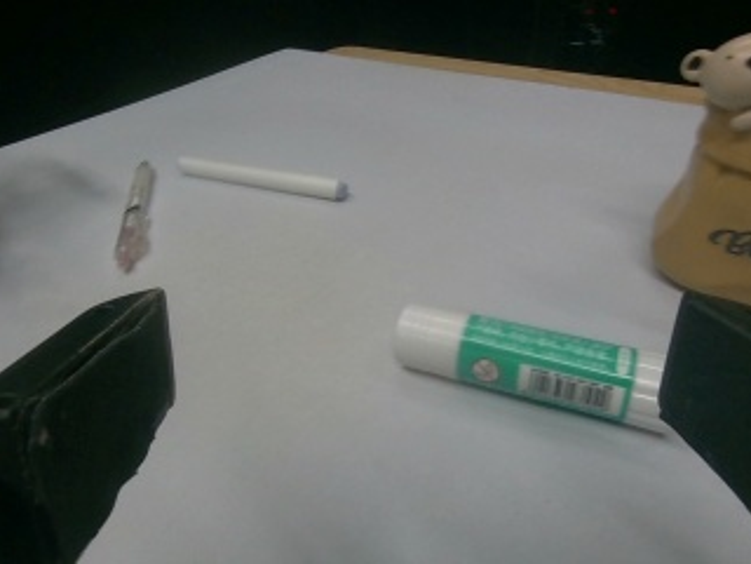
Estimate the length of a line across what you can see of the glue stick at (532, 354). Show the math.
Physical size ≈ 2.4 cm
Edge pixels: (523, 397), (539, 328)
Size in pixels = √((539 - 523)² + (397 - 328)²) = 71 px
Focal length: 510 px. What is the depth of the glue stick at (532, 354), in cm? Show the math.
Distance = focal length · physical size / size in pixels = 510 · 2.4 / 71 = 17.2 cm
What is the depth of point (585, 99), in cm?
40.7
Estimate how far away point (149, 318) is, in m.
0.080
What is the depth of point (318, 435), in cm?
18.7
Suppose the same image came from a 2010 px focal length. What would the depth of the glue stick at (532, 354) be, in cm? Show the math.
Distance = focal length · physical size / size in pixels = 2010 · 2.4 / 71 = 67.9 cm
